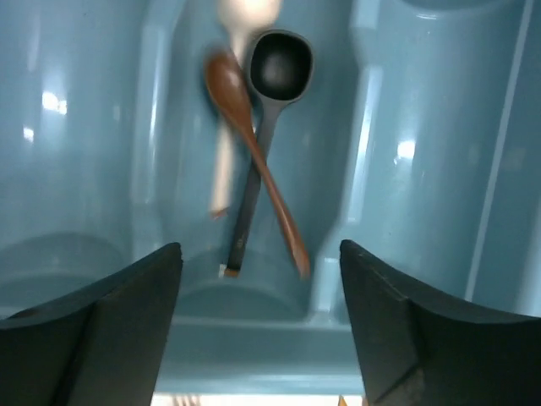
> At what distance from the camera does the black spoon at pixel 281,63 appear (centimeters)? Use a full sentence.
The black spoon at pixel 281,63 has a depth from the camera of 22.2 cm.
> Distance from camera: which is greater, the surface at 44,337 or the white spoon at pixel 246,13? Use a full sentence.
Given the surface at 44,337 and the white spoon at pixel 246,13, the farther one from the lens is the white spoon at pixel 246,13.
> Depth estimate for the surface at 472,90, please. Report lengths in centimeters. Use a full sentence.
The range from the camera to the surface at 472,90 is 25.0 cm.
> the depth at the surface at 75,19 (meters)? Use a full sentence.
The distance from the camera to the surface at 75,19 is 0.222 m.
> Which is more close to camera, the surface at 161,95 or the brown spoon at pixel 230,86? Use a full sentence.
The nearer to the camera, of the surface at 161,95 and the brown spoon at pixel 230,86, is the surface at 161,95.
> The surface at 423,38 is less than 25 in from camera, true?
yes
